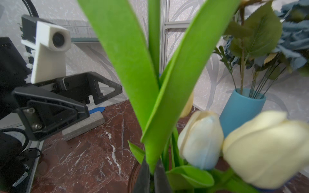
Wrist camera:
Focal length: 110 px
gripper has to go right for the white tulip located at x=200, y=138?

yes

